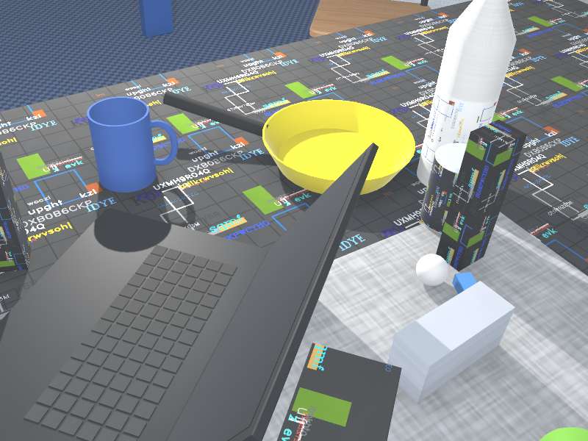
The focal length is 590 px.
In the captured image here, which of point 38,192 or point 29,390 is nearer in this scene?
point 29,390

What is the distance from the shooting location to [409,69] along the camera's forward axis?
1.23m

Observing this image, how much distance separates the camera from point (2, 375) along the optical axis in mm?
594

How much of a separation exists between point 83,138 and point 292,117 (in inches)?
13.60

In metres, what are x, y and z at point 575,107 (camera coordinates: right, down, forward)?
(0.544, -0.218, 1.140)

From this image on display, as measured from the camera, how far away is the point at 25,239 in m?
0.73

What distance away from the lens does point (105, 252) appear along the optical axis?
29.16 inches

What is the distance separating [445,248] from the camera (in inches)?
30.30

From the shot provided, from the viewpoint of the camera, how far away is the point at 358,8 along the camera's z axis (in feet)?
7.49

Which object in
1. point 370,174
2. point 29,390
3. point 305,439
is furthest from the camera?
point 370,174

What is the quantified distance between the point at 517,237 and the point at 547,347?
193mm

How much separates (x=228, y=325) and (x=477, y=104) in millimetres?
448

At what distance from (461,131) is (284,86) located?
42.5cm

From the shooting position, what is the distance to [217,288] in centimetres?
70.2

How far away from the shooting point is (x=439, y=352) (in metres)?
0.58

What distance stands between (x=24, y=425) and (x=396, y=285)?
43.9 cm

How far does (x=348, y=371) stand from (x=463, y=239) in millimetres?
389

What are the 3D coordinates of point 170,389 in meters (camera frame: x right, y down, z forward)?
(-0.125, 0.170, 0.593)

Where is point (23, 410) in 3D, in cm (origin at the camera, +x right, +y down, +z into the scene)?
(-26.0, 18.3, 56.6)

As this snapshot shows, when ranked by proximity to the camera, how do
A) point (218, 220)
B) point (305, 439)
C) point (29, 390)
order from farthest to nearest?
1. point (218, 220)
2. point (29, 390)
3. point (305, 439)

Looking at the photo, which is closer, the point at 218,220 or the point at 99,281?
the point at 99,281

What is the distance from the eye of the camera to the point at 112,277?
70.8 cm
